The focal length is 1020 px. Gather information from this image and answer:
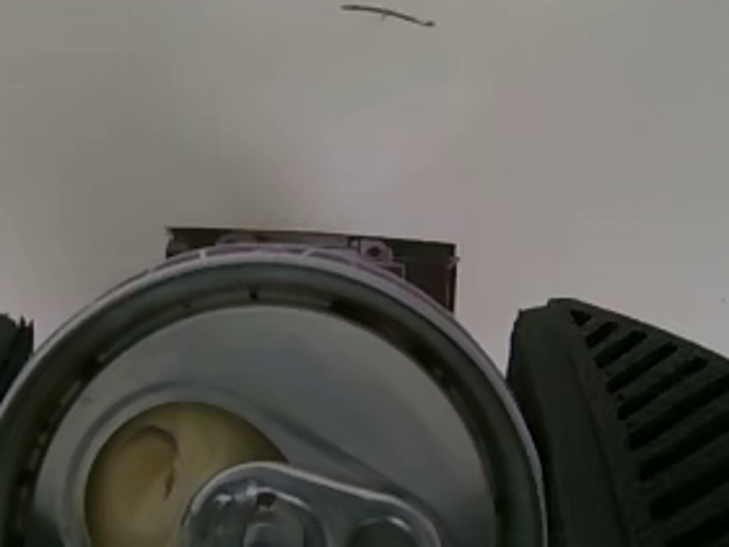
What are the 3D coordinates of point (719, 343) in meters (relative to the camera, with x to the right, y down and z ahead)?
(0.088, 0.017, 0.253)

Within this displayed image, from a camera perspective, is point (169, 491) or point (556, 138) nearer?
point (169, 491)

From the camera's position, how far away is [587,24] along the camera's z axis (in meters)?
0.253

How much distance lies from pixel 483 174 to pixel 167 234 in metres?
0.078

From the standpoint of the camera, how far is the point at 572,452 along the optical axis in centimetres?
9.8

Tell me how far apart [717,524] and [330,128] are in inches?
6.85

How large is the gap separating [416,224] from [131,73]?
0.078 meters

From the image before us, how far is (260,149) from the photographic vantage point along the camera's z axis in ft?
0.804

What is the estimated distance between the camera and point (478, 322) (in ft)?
0.811

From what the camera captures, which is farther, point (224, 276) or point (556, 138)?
point (556, 138)

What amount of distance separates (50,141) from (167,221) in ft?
0.112

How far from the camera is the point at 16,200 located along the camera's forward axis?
9.44 inches

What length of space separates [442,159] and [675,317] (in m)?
0.070

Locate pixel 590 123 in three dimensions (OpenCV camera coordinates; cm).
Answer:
(5.6, -3.7, 25.2)

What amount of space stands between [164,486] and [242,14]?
16.8 centimetres

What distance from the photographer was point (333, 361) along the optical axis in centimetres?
10.4

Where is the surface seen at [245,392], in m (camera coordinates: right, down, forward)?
(-0.012, 0.012, 0.103)

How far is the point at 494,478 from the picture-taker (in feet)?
0.337

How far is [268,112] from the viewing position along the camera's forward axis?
9.66 inches

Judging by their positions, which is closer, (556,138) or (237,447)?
(237,447)

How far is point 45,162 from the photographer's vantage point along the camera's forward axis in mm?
241
